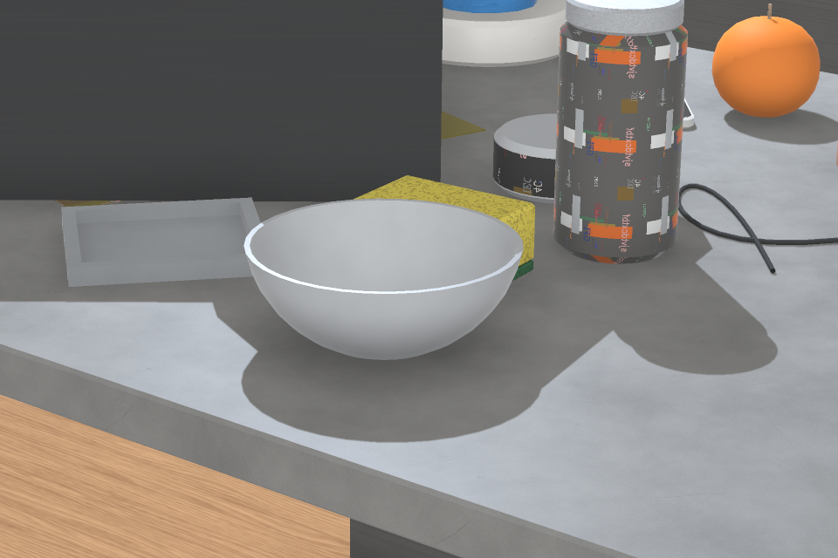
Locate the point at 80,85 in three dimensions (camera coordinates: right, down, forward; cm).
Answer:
(-20.3, -11.7, 131.9)

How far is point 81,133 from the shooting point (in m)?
1.330

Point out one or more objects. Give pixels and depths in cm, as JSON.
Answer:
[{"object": "bowl", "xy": [383, 262], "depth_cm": 119.0}, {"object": "jar", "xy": [620, 128], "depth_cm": 121.7}]

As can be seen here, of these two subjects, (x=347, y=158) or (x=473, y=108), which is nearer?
(x=347, y=158)

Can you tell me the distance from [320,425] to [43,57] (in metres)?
0.382

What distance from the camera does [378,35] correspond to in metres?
1.310

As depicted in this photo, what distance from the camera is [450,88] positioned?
1.589 m

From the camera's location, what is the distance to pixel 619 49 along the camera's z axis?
3.940ft

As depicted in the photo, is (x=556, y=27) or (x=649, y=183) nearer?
(x=649, y=183)

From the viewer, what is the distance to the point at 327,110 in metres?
1.326

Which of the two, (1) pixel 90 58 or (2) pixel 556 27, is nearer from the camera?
(1) pixel 90 58

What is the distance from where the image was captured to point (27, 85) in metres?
1.318

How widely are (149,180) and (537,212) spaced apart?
23.7 centimetres

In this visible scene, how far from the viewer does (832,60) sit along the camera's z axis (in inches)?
72.61

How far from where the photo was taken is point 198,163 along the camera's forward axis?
1337 mm

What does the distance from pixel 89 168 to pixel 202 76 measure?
0.092m

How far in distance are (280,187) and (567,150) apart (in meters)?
0.199

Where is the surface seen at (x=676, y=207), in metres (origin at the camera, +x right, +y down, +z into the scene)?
(0.148, -0.041, 1.259)
